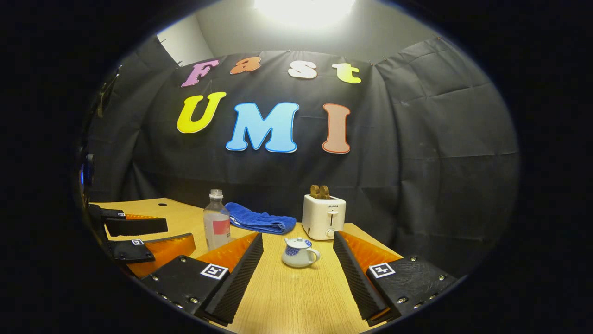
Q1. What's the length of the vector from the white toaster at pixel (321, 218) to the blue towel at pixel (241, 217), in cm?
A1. It comes to 35.8 centimeters.

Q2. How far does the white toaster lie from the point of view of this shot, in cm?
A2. About 47.1 centimeters.

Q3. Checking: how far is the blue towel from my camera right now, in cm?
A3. That's 59.9 centimeters.

